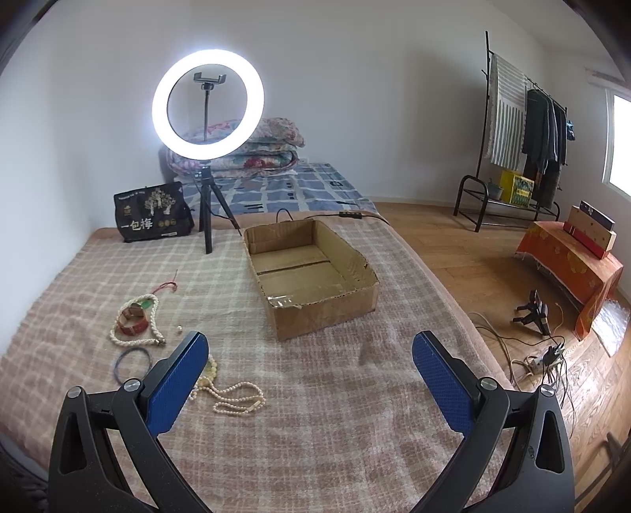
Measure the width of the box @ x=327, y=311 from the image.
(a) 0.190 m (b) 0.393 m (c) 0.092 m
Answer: a
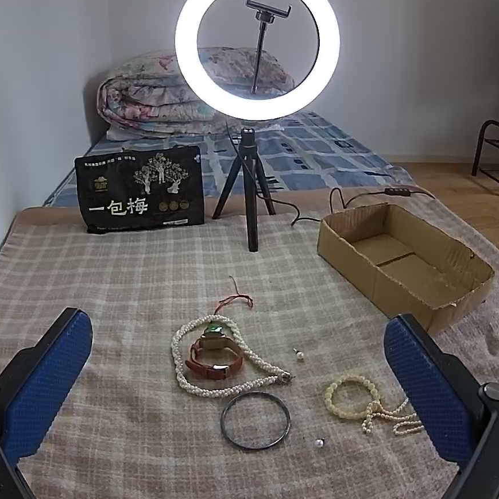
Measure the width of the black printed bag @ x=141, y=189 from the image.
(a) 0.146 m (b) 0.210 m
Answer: a
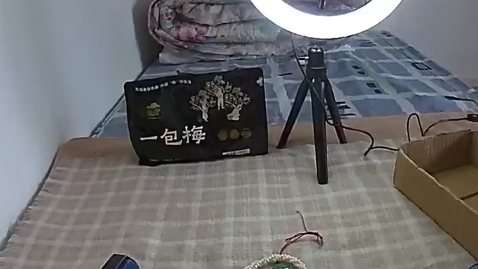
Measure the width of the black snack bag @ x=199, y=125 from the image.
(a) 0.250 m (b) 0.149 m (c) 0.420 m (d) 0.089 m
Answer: b
